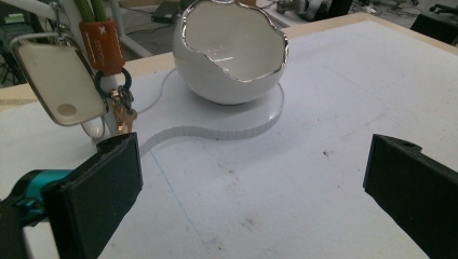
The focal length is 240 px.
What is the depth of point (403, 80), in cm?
40.9
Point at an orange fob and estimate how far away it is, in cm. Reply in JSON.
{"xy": [102, 45], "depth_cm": 15.8}
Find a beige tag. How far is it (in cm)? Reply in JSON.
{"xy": [58, 81], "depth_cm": 16.5}
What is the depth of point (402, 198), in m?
0.08
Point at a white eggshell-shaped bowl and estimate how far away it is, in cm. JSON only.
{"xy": [232, 51], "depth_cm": 32.4}
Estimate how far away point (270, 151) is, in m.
0.27
